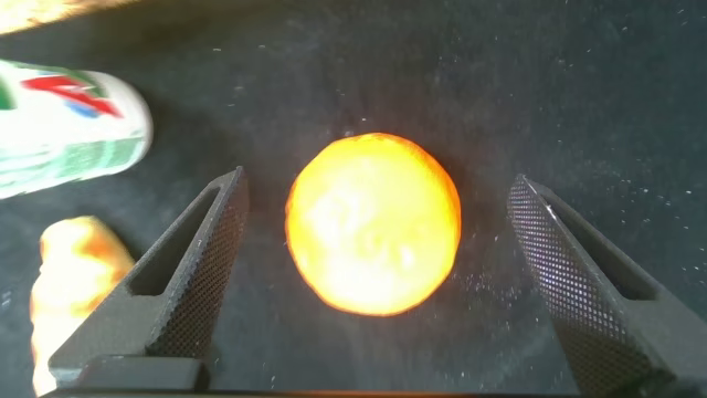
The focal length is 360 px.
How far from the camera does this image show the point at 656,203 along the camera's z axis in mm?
173

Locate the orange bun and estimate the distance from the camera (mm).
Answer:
[373,224], 119 mm

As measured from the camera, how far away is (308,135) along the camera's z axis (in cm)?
18.0

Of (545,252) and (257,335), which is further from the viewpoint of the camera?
(257,335)

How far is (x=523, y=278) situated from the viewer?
0.620ft

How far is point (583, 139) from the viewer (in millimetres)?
168

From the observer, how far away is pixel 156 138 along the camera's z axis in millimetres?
188

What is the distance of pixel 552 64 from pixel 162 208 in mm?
210

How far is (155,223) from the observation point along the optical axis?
0.201 metres

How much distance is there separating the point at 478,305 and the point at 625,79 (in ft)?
0.424

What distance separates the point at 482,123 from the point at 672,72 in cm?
8.3

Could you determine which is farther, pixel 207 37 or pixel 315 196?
pixel 207 37

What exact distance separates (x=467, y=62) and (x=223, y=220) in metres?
0.130

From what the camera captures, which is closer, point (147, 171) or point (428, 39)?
point (428, 39)

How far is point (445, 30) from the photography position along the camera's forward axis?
162 mm

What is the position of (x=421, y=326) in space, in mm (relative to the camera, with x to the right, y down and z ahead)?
(40, 70, 202)

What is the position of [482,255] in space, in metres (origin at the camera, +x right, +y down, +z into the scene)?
(0.069, 0.028, 0.188)

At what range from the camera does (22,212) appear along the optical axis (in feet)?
0.681
